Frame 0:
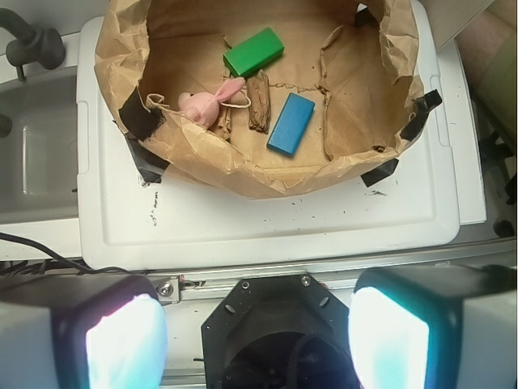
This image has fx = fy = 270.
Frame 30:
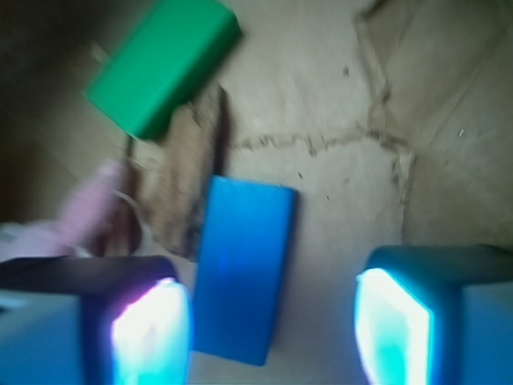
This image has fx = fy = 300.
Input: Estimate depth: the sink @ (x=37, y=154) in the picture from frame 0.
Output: 32.8 centimetres.
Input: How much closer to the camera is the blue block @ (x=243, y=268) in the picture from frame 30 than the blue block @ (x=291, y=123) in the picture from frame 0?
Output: 17.4 centimetres.
